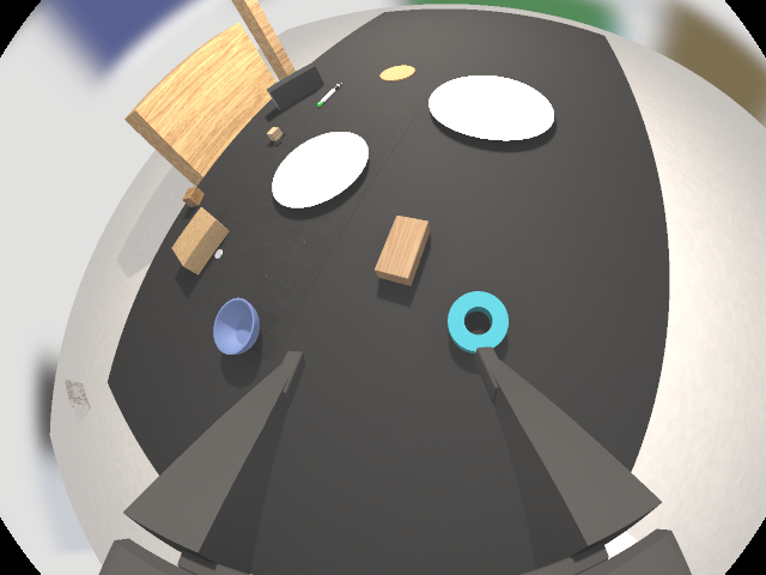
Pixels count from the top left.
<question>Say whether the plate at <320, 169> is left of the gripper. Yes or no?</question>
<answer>Yes.</answer>
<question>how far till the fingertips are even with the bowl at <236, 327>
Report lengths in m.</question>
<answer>0.222</answer>
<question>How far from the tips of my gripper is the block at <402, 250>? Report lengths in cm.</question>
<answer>22.3</answer>
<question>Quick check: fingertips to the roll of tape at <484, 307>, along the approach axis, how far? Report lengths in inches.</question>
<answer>6.2</answer>
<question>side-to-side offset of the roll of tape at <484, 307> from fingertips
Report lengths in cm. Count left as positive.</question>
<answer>-10.8</answer>
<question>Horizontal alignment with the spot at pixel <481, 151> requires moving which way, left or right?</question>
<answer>right</answer>
